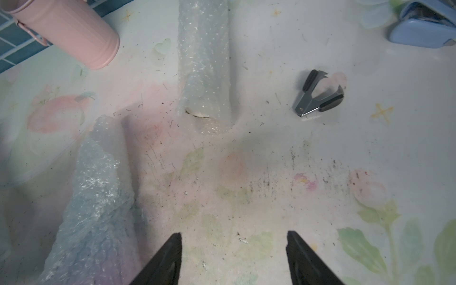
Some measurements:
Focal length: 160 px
[request] How long is a straight line from the fingertips to the pink cup seen at 65,21? Use a full sentence.
[reply] Right now, the pink cup seen at 65,21 is 0.388 meters from the gripper tips.
[request] What move in the plane perpendicular to the gripper's axis makes the tool tip face the bubble wrap seen at 94,255 head-on? Use a full sentence.
[reply] To line the gripper up with the bubble wrap seen at 94,255, it should move 0.143 meters left and 0.081 meters down.
[request] The bubble wrap seen at 94,255 — how far ahead of the fingertips along the approach axis? Use a full sentence.
[reply] Along the tool axis, the bubble wrap seen at 94,255 sits beyond the tool tip by 0.038 meters.
